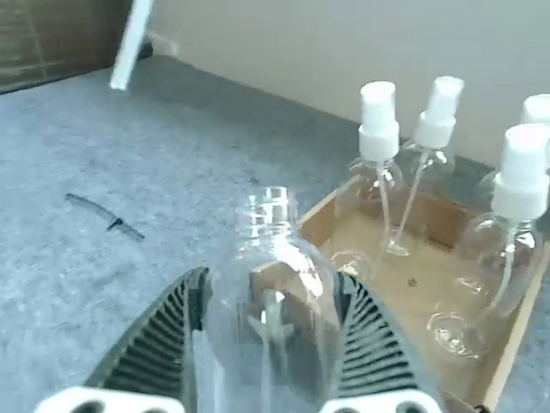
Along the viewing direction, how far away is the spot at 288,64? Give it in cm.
55cm

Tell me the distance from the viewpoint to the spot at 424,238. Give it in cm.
33cm

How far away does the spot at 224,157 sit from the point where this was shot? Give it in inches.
17in

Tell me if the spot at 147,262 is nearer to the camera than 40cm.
yes

